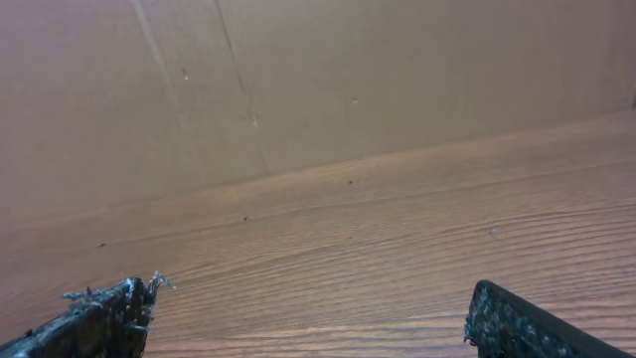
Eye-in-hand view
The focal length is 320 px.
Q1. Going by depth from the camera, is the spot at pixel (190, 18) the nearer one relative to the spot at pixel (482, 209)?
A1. No.

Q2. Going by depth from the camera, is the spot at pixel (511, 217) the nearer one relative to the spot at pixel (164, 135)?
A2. Yes.

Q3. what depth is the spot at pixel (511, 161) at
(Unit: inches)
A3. 19.2 in.

